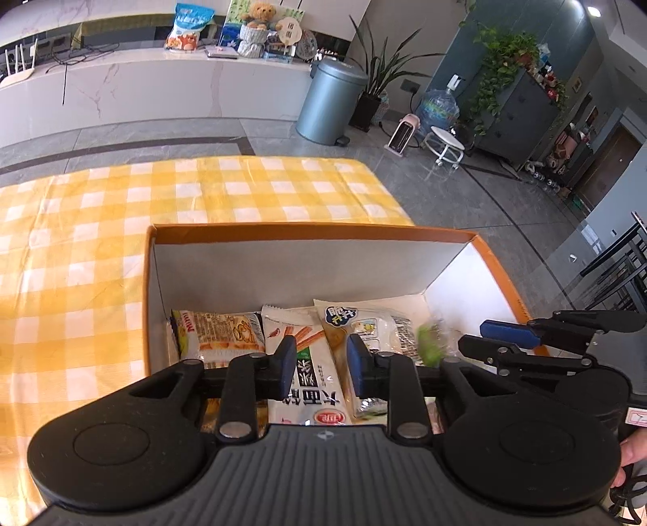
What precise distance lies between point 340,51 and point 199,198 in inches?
63.60

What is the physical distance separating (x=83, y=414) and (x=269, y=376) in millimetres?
62

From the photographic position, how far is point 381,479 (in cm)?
4.7

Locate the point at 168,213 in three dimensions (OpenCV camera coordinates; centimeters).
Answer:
(-17.4, -6.4, 30.0)

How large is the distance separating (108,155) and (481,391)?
50.20 inches

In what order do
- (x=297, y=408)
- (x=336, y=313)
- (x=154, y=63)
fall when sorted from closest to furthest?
(x=297, y=408) → (x=336, y=313) → (x=154, y=63)

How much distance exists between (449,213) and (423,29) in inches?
49.85

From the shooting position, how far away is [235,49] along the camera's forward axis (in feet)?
3.718

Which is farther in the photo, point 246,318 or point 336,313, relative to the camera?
point 336,313

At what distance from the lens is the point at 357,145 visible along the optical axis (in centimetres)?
150.7

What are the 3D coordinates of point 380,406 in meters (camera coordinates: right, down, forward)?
(0.042, 0.103, 0.210)

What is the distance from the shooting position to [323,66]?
1.131m

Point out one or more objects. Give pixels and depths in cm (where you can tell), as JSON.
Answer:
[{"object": "blurred green packet", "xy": [430, 344]}, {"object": "orange-rimmed cardboard box", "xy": [307, 232], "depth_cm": 19.8}, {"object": "tablecloth", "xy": [81, 242], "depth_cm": 23.6}]

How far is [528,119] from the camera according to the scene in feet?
6.701

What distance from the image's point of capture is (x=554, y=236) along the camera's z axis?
198.3 cm

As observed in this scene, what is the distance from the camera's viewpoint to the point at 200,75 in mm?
1023

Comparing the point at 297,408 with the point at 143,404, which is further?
the point at 297,408

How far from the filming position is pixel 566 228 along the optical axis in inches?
93.04
